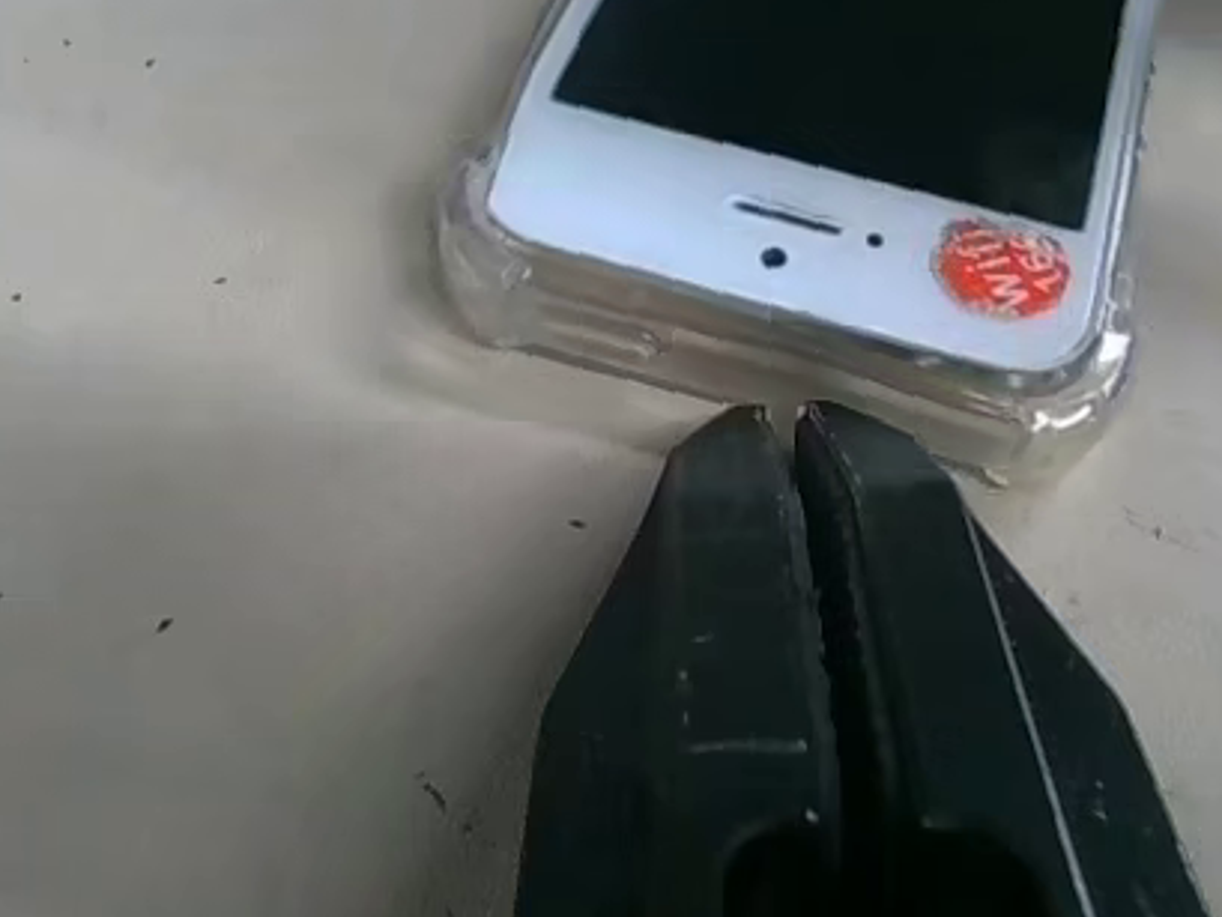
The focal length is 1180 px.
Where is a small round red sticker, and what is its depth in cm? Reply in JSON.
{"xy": [996, 270], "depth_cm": 10.0}
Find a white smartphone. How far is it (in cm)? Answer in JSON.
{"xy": [832, 91], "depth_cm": 11.1}
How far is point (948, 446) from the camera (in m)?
0.10
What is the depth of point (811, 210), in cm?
10.3
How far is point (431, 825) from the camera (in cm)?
8.2
